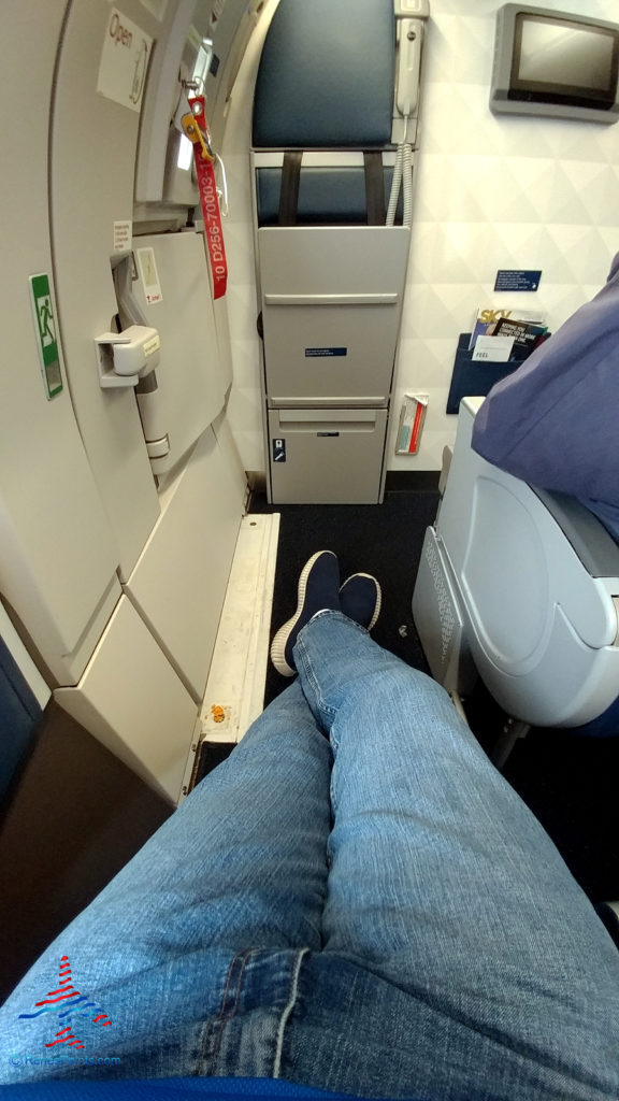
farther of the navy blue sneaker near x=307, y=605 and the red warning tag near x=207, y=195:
the navy blue sneaker
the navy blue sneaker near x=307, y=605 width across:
8.7 cm
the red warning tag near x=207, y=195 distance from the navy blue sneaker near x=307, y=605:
71.6 cm
